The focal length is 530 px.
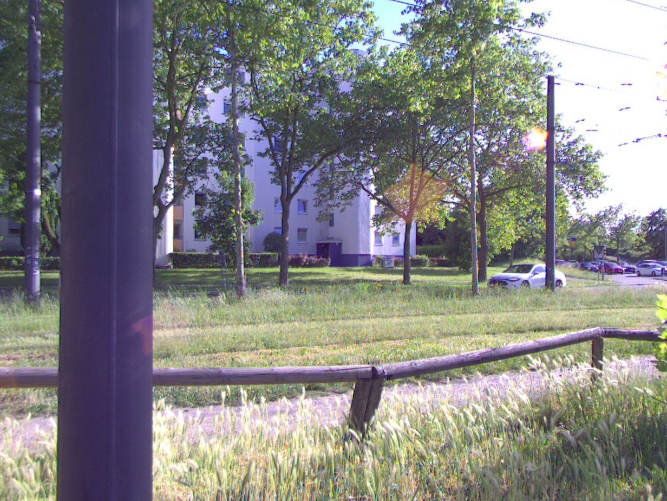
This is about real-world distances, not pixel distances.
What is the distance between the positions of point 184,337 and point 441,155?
31523 millimetres

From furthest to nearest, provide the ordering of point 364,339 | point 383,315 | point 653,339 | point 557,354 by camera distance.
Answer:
1. point 383,315
2. point 364,339
3. point 557,354
4. point 653,339

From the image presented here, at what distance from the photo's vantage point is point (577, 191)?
3221 centimetres

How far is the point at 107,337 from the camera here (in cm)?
779

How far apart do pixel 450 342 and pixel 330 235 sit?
150 ft

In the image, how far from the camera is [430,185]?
1425 inches

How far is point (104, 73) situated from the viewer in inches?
71.5

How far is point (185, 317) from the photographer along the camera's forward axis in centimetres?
1100

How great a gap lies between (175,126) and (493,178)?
941 inches

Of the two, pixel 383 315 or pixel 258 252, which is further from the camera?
pixel 258 252

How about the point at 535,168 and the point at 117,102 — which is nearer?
the point at 117,102

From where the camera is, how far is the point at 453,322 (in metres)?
10.4

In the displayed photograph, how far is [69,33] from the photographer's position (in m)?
1.78

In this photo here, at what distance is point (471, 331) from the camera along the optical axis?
9593 millimetres

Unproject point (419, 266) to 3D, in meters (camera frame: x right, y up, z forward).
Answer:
(7.54, -1.37, 46.87)

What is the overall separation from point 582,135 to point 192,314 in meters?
28.5

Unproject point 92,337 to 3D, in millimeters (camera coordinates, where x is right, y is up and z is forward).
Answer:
(-3436, -1192, 7505)

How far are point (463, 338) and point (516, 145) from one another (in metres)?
26.0

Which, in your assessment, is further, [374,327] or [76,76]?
[374,327]

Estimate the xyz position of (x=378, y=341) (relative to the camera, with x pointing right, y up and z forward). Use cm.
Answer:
(68, -135, 824)

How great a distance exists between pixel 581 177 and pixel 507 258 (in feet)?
81.0

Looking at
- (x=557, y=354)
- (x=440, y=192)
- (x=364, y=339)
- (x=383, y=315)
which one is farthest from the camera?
(x=440, y=192)

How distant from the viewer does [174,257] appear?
40.1 meters
